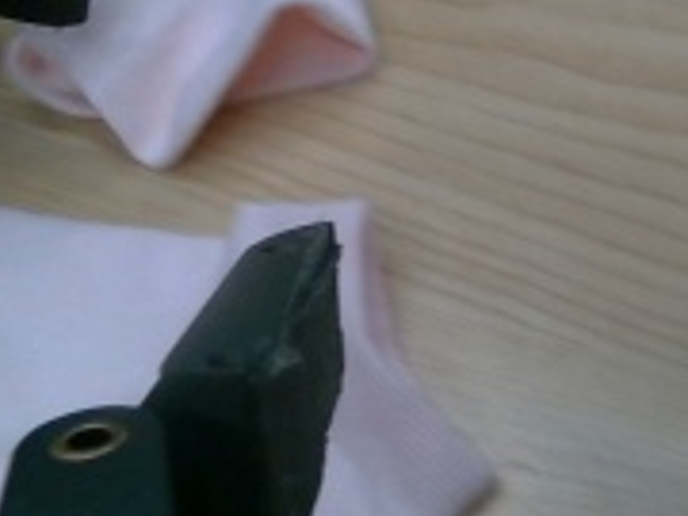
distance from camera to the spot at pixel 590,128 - 178 millimeters
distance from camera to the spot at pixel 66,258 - 194 millimeters
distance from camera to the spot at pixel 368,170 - 190 millimeters
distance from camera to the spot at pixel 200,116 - 205 millimeters
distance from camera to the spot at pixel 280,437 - 75 millimeters
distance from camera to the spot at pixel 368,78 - 209 millimeters
